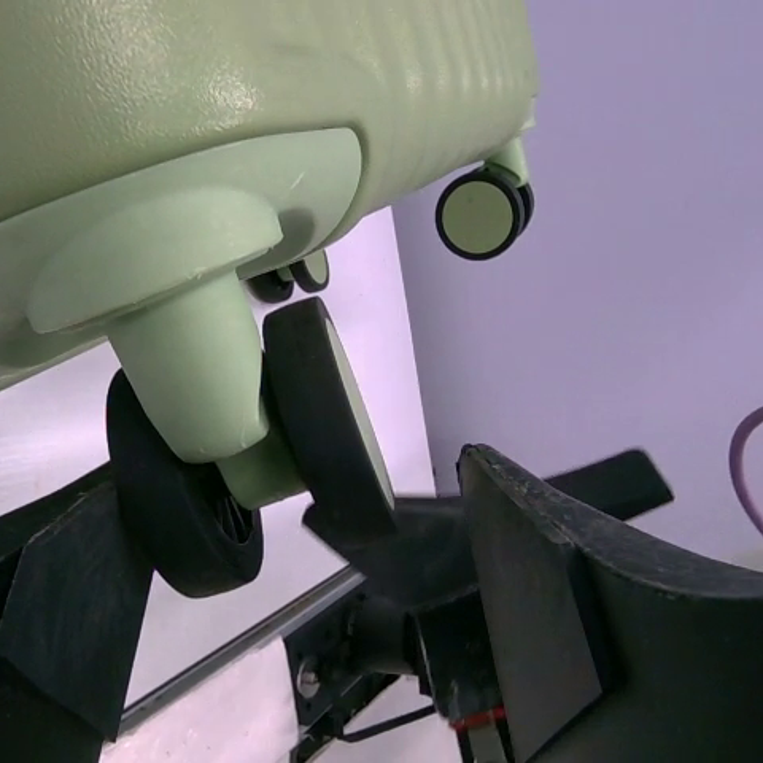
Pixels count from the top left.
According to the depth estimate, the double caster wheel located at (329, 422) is 0.122 m from the camera.
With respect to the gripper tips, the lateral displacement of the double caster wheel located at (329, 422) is 0.004 m to the right.
